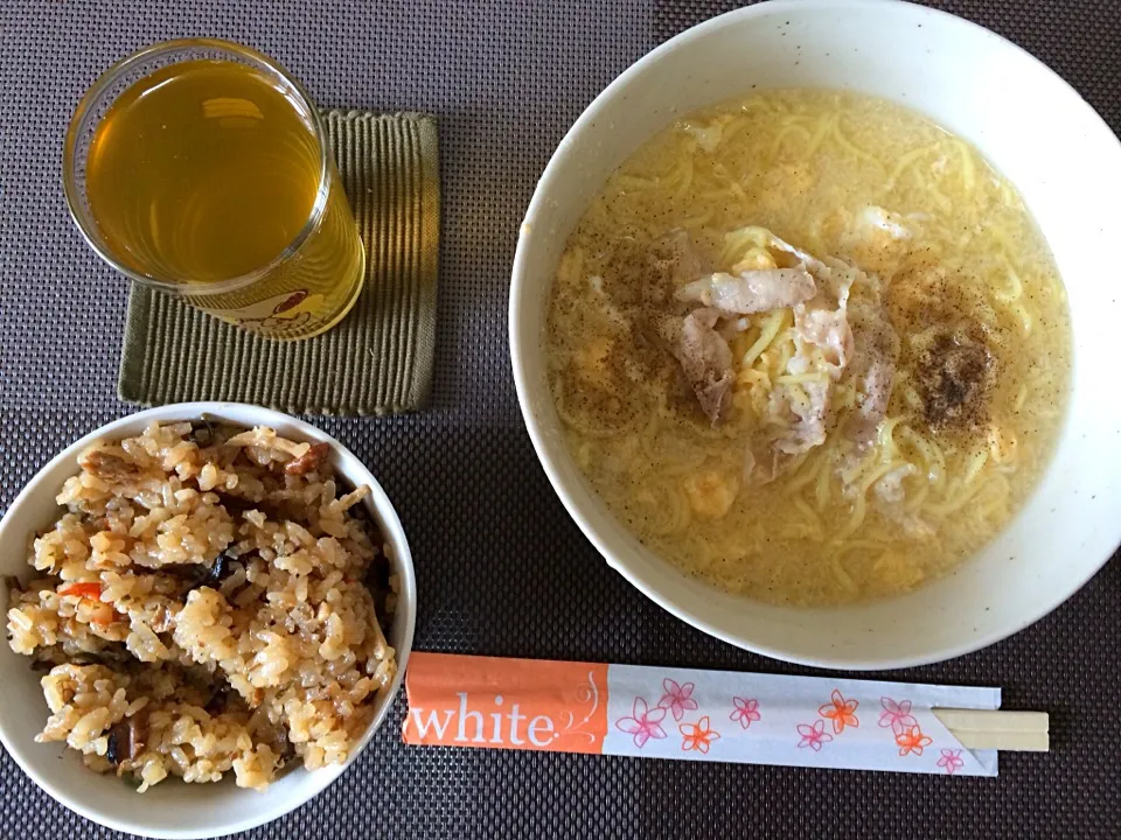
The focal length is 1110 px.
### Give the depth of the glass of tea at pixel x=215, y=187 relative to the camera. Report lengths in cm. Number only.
32.0

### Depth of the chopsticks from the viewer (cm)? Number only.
34.7

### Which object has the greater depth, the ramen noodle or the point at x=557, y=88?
point at x=557, y=88

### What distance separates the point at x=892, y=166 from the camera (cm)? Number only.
34.7

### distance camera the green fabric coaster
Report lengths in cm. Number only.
35.5

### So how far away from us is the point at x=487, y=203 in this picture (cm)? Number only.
36.8

